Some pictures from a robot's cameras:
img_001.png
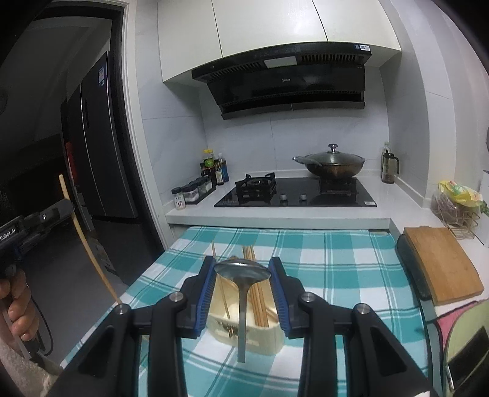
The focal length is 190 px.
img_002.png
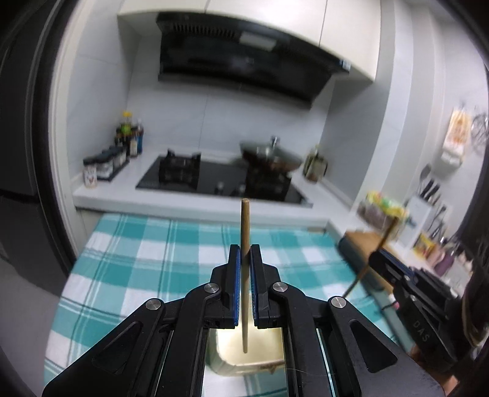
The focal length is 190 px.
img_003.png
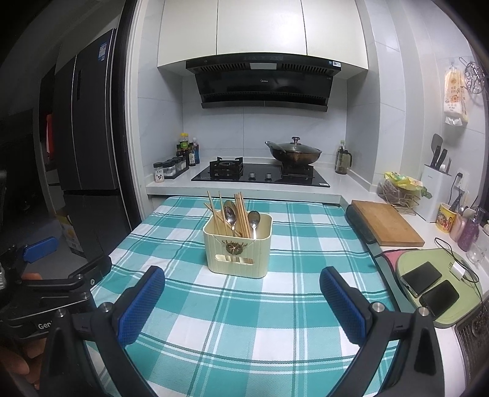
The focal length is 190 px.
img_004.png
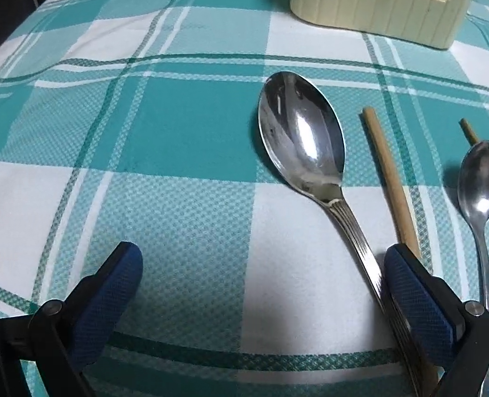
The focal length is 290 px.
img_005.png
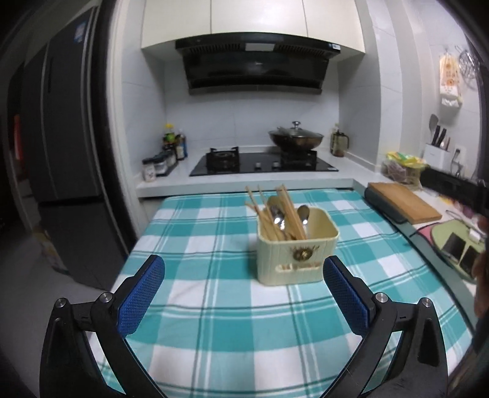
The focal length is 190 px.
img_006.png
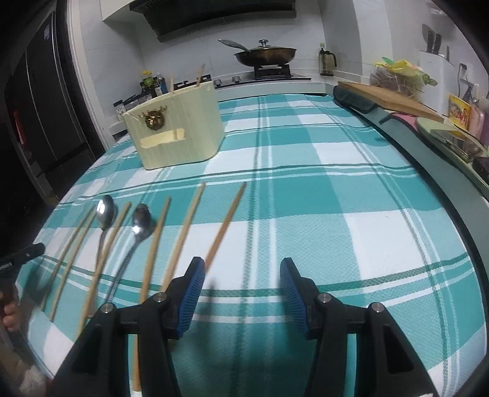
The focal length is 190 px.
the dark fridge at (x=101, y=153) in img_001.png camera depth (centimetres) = 86.4
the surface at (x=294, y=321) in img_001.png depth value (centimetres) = 6.8
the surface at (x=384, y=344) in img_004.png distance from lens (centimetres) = 9.7
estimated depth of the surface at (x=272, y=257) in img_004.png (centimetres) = 11.7
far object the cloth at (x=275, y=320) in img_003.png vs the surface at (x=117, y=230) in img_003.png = surface at (x=117, y=230) in img_003.png
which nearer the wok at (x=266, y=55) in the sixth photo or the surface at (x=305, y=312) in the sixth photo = surface at (x=305, y=312) in the sixth photo
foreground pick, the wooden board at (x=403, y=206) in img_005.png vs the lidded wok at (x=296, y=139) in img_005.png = wooden board
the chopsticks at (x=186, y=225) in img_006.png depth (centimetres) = 20.5
